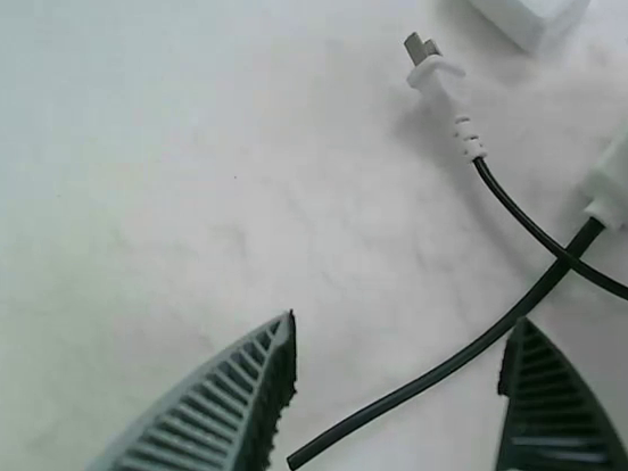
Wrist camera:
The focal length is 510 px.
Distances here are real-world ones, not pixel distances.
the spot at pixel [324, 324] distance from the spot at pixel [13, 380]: 13 centimetres
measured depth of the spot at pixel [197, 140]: 22 centimetres
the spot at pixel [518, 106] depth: 19 centimetres
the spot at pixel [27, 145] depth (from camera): 24 centimetres
